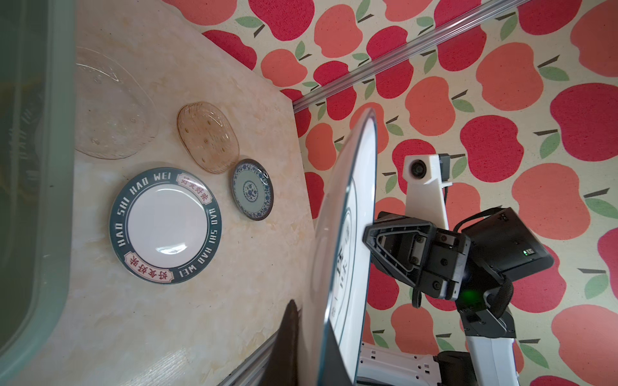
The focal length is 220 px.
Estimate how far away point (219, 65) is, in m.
0.563
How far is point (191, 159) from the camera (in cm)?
43.5
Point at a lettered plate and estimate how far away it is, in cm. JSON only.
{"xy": [166, 215], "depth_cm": 36.6}
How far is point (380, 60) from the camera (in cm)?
77.5
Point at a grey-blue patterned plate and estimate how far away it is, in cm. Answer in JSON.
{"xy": [252, 185], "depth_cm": 57.0}
